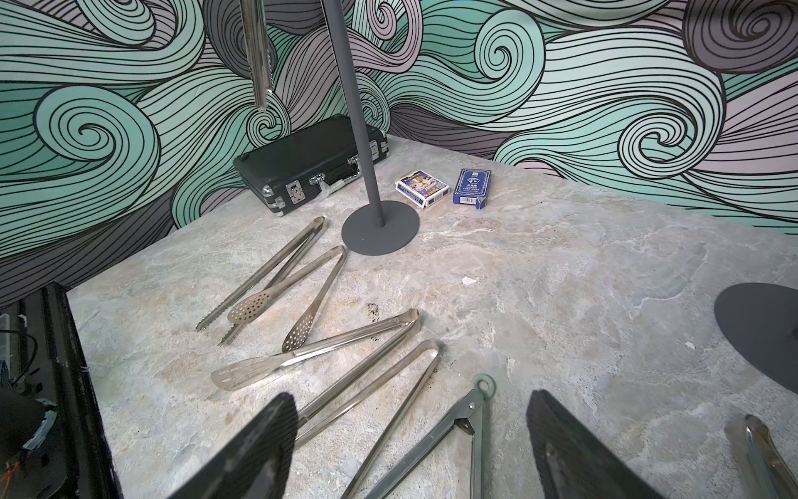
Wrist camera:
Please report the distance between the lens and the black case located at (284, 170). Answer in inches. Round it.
around 23 in

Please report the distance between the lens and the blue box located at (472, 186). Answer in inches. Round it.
around 22 in

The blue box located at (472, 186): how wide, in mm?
around 62 mm

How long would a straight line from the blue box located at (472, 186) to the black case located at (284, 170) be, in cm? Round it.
around 38 cm

